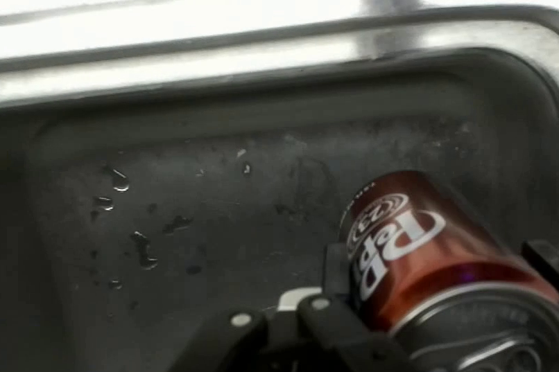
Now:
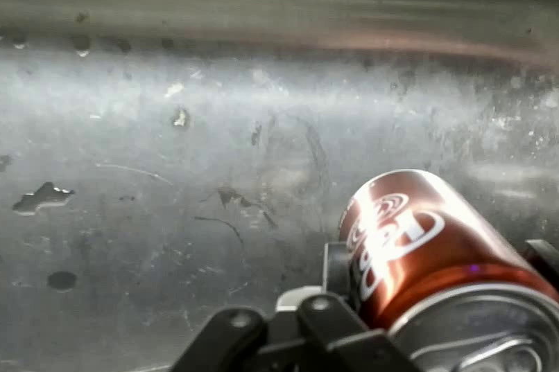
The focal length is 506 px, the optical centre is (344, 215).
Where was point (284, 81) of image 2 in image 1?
[303, 139]
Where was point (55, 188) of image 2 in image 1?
[183, 218]
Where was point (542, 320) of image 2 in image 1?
moved
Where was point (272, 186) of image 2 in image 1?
[306, 200]
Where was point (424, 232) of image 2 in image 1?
moved
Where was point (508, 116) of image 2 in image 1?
[441, 139]
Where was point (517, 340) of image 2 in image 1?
moved
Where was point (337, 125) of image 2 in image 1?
[338, 160]
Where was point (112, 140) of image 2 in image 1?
[210, 187]
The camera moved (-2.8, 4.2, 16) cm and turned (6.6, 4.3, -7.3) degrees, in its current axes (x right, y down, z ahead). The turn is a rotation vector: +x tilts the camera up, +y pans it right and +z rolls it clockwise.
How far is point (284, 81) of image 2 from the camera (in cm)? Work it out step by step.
In image 1: (303, 139)
Lens distortion: small
Corrected for the turn = (303, 139) rotated by (-6.6, -4.3, 7.3) degrees = (272, 190)
Disparity in y = 190 - 81 = 109 px
Pixels from centre = 190 - 215 = -25 px
Depth = (focal length * move down - pixels from centre * move ahead) / disparity = (506 * 4.2 - (-25) * 16) / 109 = (2125.2 - (-400)) / 109 = 2525.2 / 109 = 23.2 cm
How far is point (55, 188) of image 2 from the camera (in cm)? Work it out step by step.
In image 1: (183, 218)
Lens distortion: small
Corrected for the turn = (183, 218) rotated by (-6.6, -4.3, 7.3) degrees = (136, 254)
Disparity in x = 136 - 55 = 81 px
Pixels from centre = 136 - 344 = -208 px
Depth = (focal length * move right - pixels from centre * move ahead) / disparity = (506 * (-2.8) - (-208) * 16) / 81 = (-1416.8 - (-3328)) / 81 = 1911.2 / 81 = 23.6 cm
